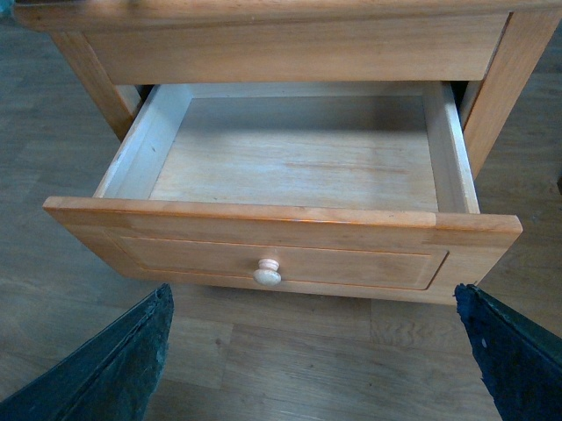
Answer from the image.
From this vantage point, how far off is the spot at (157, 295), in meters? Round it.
0.09 m
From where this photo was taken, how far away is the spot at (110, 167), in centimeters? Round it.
36 cm
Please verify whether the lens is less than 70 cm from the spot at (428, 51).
yes
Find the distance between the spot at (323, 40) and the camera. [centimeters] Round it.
30 cm
